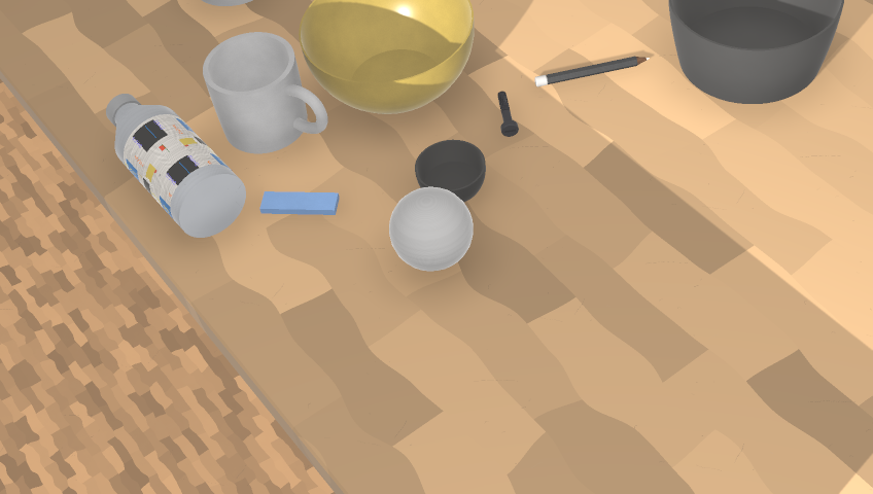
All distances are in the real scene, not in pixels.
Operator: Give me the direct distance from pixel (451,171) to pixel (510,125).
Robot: 6.6 cm.
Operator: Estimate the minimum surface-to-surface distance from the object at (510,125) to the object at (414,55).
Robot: 3.7 cm.
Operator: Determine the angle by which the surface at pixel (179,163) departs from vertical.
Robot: 81°.
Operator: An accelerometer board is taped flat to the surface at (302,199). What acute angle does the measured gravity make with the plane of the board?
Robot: 90°.
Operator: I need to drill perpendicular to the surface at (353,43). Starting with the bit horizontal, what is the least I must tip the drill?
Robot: 42°.
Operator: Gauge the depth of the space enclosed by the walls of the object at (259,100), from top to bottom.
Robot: 6.8 cm.
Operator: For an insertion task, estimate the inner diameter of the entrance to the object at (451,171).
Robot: 5.6 cm.
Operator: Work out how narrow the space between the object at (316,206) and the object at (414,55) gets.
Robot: 8.1 cm.
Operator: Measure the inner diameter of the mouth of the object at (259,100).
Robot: 7.1 cm.
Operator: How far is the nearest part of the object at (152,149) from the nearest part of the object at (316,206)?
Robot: 1.4 cm.
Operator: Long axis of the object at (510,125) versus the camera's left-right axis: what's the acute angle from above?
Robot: 83°.
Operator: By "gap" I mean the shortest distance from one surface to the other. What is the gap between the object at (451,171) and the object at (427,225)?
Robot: 1.8 cm.
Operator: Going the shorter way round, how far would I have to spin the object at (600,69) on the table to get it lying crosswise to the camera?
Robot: 11°.
